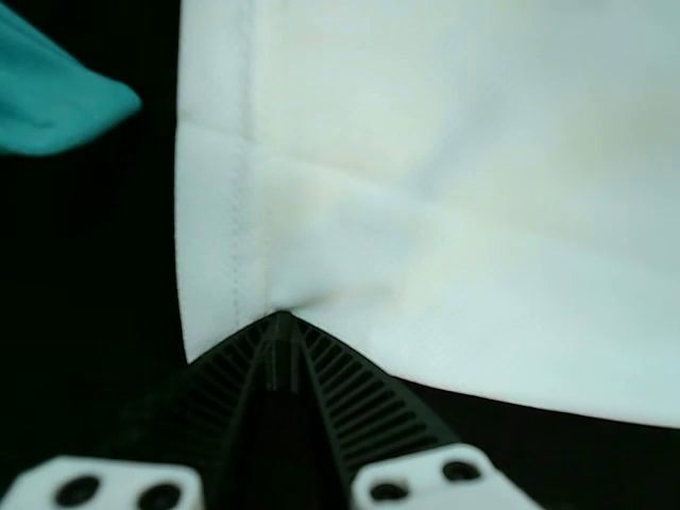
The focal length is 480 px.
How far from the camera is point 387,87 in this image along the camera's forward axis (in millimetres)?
139

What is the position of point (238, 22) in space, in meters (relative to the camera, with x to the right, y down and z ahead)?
(-0.028, -0.064, 0.133)

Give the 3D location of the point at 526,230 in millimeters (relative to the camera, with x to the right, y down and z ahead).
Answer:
(57, -8, 147)

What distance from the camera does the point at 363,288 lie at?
0.461 ft

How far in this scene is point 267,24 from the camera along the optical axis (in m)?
0.14

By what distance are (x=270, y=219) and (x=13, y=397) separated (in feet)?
0.26

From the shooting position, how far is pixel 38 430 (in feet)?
0.41

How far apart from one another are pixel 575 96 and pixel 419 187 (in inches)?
2.02

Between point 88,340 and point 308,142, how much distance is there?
0.08 m

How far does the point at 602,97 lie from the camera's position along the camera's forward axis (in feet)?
0.45

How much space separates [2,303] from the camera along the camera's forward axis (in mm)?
118

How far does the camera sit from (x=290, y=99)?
0.447ft

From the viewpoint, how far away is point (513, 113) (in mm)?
142
